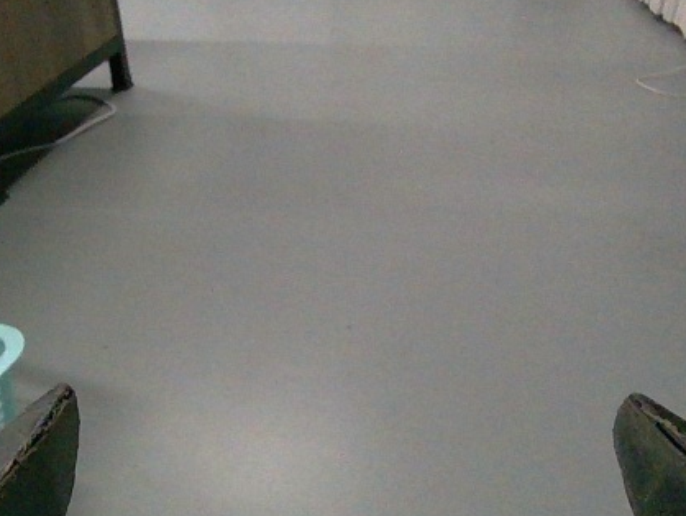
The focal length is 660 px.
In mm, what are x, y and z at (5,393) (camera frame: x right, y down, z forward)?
(-312, 125, 579)

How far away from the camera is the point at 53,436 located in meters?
0.09

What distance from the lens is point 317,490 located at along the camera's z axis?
693 mm

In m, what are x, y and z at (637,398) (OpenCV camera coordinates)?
(0.044, 0.021, 0.101)

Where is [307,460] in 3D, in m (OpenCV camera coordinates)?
(-0.040, 0.226, 0.726)

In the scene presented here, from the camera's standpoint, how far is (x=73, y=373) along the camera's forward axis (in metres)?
0.82

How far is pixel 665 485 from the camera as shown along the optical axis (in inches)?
3.56

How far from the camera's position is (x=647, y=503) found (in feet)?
0.31

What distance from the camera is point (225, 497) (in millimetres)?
681

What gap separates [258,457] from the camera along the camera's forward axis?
0.72m

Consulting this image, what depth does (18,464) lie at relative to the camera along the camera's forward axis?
0.249 ft

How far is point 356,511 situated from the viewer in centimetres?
66.2
